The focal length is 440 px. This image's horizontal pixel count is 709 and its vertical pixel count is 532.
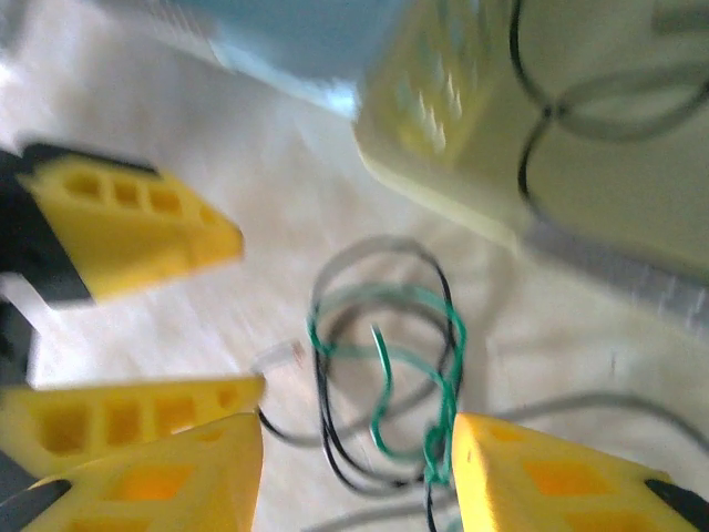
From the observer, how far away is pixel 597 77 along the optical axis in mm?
183

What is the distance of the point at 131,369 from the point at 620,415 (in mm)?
269

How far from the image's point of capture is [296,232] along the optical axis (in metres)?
0.24

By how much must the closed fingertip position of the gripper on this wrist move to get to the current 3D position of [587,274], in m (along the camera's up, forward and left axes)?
(0.034, 0.016, -0.058)

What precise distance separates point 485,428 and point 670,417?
136 millimetres

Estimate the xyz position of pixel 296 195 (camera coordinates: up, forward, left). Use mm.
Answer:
(41, 239, 32)

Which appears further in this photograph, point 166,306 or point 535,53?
point 166,306

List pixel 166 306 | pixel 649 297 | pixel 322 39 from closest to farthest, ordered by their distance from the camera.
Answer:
pixel 649 297 < pixel 322 39 < pixel 166 306

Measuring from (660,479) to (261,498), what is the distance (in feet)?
0.71

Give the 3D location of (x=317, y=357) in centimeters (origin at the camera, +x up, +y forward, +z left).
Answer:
(-4.5, 22.6, 1.9)

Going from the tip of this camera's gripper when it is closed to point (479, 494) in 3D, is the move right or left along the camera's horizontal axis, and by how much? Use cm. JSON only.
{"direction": "right", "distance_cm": 2.1}

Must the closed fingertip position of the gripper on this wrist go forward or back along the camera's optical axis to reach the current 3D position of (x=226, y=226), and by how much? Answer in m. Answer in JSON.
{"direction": "forward", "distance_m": 0.059}

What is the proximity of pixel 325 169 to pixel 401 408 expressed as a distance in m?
0.13

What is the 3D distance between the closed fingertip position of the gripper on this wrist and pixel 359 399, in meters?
0.13

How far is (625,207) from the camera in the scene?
0.18 meters

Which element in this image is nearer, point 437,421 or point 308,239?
point 437,421

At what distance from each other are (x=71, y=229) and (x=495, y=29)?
0.585 ft

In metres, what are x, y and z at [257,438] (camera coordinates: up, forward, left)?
(-0.034, 0.089, 0.020)

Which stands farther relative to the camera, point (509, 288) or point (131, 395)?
point (509, 288)

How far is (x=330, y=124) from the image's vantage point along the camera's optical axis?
0.766 feet

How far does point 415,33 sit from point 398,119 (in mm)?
27

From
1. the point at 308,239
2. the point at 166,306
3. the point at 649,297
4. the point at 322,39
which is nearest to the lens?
the point at 649,297

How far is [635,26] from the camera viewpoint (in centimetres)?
17.9

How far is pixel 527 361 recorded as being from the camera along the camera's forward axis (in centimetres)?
19.0

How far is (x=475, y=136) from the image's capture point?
0.20 m

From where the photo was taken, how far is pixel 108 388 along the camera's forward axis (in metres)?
0.10

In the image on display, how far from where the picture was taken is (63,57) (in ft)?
1.05
